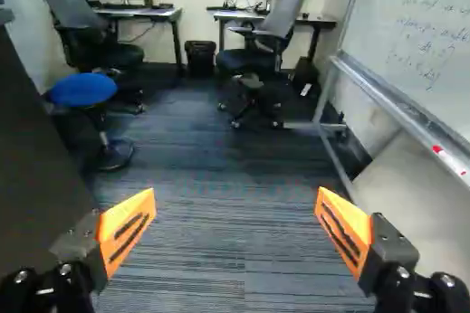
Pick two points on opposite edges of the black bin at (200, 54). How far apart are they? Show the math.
True size ~ 41.6 cm
Endpoints: (200, 41), (200, 77)
Size in the image = 77 - 41 = 36 px
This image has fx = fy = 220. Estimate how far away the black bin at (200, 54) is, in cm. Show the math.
Depth = focal length * true size / size in the image = 220 * 41.6 / 36 = 254.2 cm
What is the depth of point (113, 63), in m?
1.712
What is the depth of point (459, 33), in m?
0.648
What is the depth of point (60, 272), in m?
0.099
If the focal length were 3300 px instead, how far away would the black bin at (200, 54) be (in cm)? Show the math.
Depth = focal length * true size / size in the image = 3300 * 41.6 / 36 = 3813.3 cm
